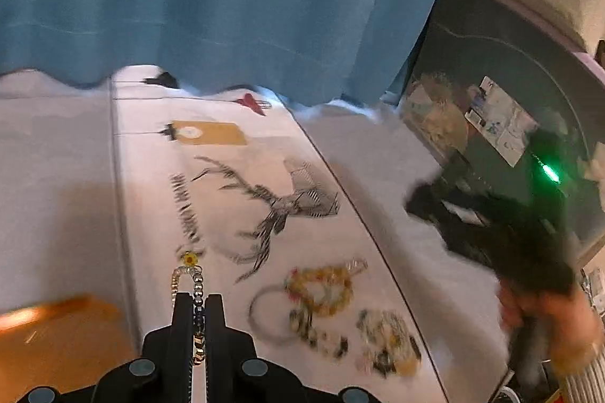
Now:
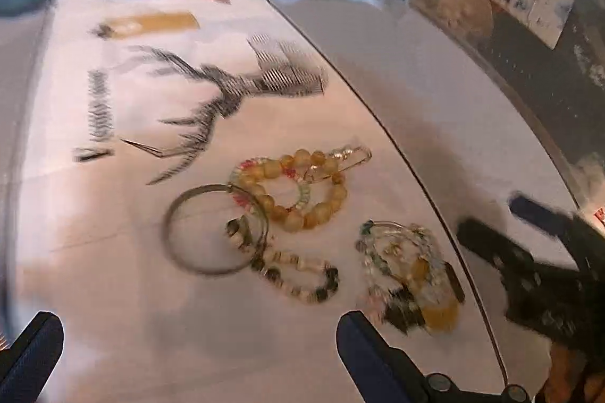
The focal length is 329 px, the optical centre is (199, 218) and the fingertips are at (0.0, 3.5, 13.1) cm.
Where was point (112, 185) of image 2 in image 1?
[209, 281]
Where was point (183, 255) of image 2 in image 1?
[260, 330]
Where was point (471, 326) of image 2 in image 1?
[425, 373]
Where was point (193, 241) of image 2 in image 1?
[267, 324]
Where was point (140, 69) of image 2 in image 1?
[210, 182]
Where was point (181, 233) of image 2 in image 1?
[259, 318]
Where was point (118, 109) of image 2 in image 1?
[202, 218]
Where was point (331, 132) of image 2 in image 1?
[343, 247]
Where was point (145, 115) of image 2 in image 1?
[223, 226]
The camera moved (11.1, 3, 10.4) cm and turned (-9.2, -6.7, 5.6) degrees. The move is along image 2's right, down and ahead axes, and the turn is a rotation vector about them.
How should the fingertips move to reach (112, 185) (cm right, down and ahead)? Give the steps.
Match in image 1: (209, 281)
Lens distortion: small
Without the rotation = (209, 281) rotated by (9.2, 6.7, -5.6) degrees = (251, 225)
Disparity in x = 251 − 112 = 139 px
Pixels from centre = 251 − 199 = 52 px
Depth = (focal length × move right − pixels from centre × move ahead) ÷ disparity = (329 × 11.1 − 52 × 10.4) ÷ 139 = (3651.9 − 540.8) ÷ 139 = 3111.1 ÷ 139 = 22.4 cm
Right of the camera ≈ -6.1 cm
Down from the camera ≈ -2.3 cm
From the fingertips = (right, down, depth) − fingertips = (-6.1, -2.3, 22.4) − (0.0, 3.5, 13.1) = (-6.1, -5.8, 9.3) cm
Would the fingertips close on that exact spot? no
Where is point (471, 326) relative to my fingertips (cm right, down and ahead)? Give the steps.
Match in image 1: (425, 373)
Lens distortion: too large to triangulate
Depth by eye ≈ 16.7 cm
Right of the camera ≈ 19.8 cm
Down from the camera ≈ 7.9 cm
From the fingertips = (right, down, depth) − fingertips = (19.8, 7.9, 16.7) − (0.0, 3.5, 13.1) = (19.8, 4.4, 3.6) cm
Would the fingertips close on that exact spot? no
